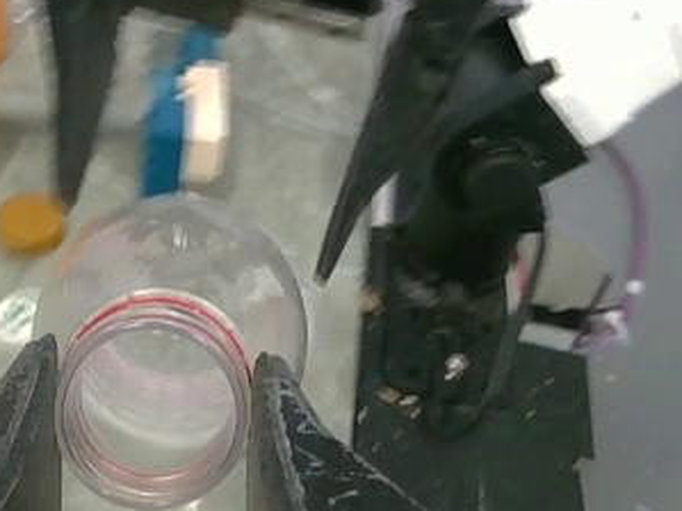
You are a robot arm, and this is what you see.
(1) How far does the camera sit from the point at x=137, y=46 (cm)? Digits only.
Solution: 61.8
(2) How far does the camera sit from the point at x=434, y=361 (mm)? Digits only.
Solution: 483
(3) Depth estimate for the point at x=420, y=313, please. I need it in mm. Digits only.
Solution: 501
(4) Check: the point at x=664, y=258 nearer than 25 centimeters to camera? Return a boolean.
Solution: false
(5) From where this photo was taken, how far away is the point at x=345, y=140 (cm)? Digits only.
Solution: 60.0
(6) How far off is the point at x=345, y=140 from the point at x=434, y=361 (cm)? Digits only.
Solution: 18.2
